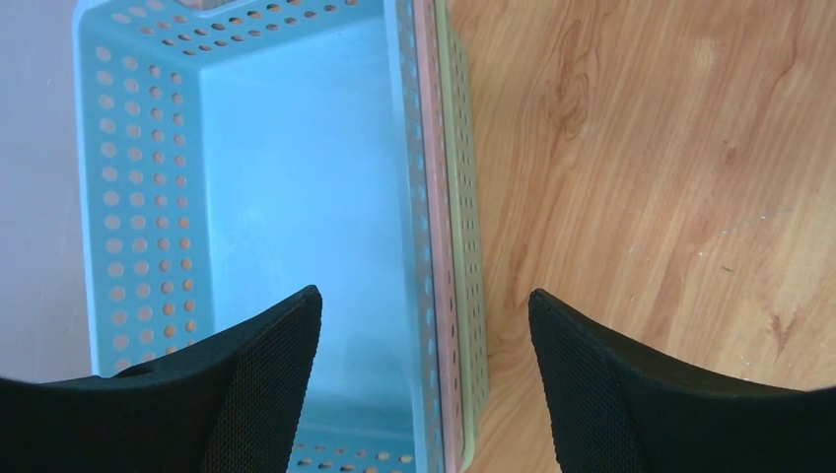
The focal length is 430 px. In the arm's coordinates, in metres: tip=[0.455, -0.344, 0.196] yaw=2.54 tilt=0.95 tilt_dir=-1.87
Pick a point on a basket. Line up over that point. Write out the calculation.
Basket: pixel (247, 99)
Where the gripper would land: (518, 270)
Gap right in the picture ≈ -0.181 m
Gap up in the picture ≈ 0.120 m
Picture right, in the arm's axes = (cos(yaw), sin(yaw)) = (cos(2.54), sin(2.54)) = (-0.824, 0.566)
Picture up, in the arm's axes = (-sin(yaw), cos(yaw)) = (-0.566, -0.824)
Move = gap right × picture right + gap up × picture up = -0.181 × (-0.824, 0.566) + 0.120 × (-0.566, -0.824) = (0.081, -0.201) m
Goal = tip + move = (0.455, -0.344) + (0.081, -0.201) = (0.536, -0.545) m
Length of the move = √(0.081² + (-0.201)²) = 0.217 m
Already lined up (within 0.02 m)? 0.217 ≥ 0.02, so no
